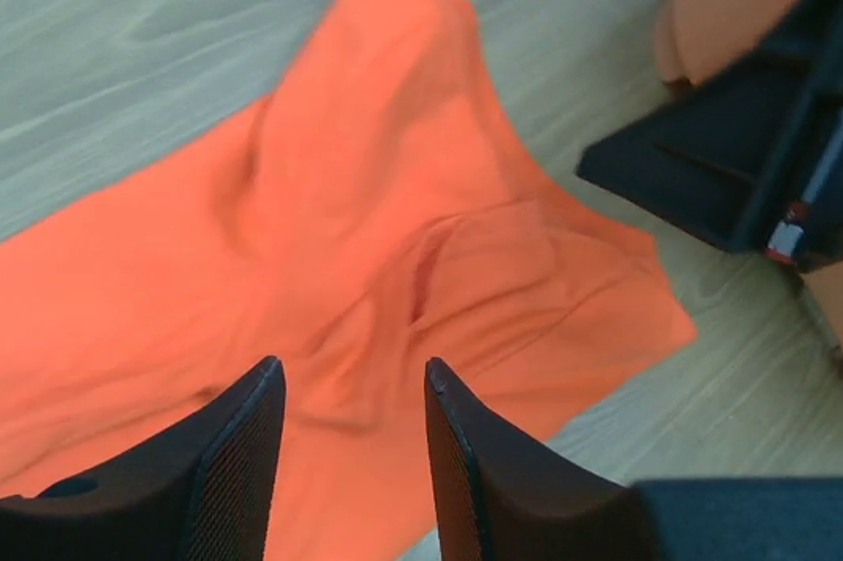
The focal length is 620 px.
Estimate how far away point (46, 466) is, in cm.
24.9
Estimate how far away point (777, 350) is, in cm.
37.3
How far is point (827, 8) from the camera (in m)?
0.18
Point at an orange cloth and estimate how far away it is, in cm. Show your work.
Location: (364, 226)
Opposite edges: (126, 180), (408, 546)
Apparent size = √((408 - 126)² + (546 - 180)²) = 462 px
Actual size ≈ 20.5 cm
Distance = focal length · actual size / apparent size = 620 · 20.5 / 462 = 27.5 cm
